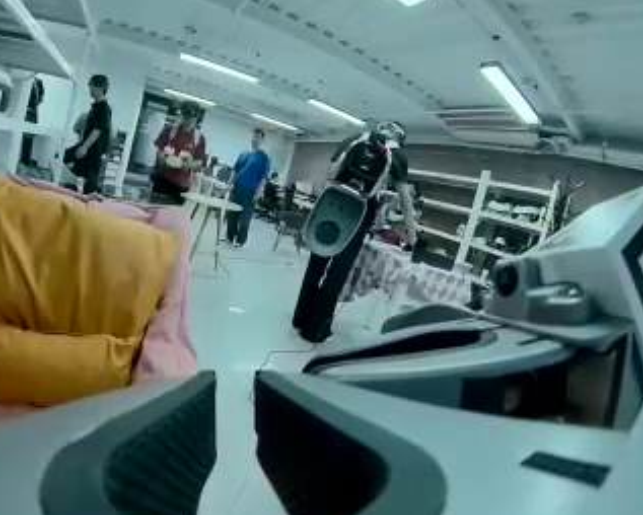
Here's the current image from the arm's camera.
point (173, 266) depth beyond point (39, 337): 0.27 m
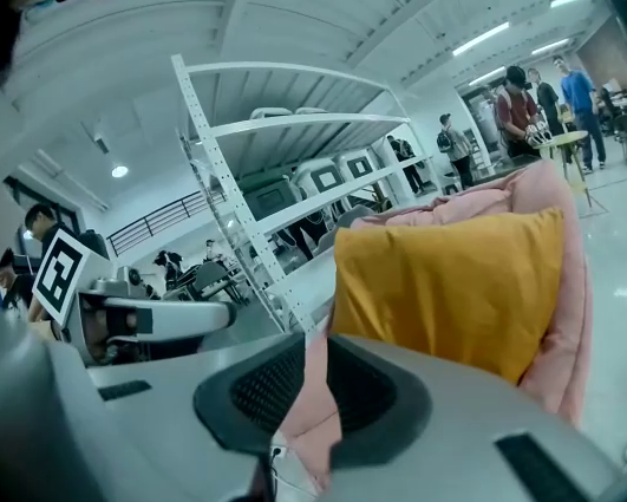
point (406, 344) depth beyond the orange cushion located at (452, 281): 0.06 m
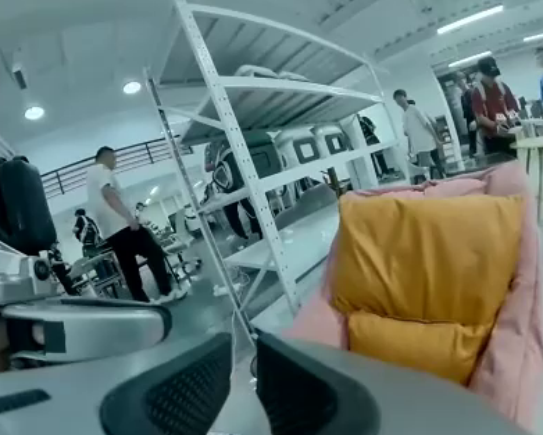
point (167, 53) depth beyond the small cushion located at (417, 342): 0.47 m
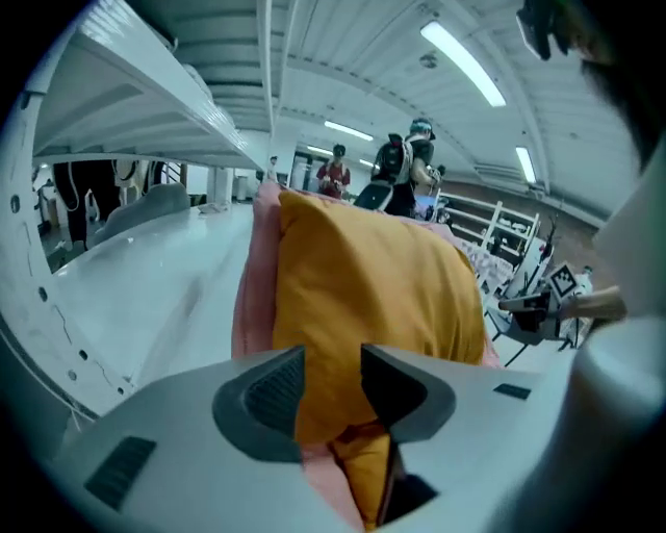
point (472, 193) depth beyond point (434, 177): 2.31 m
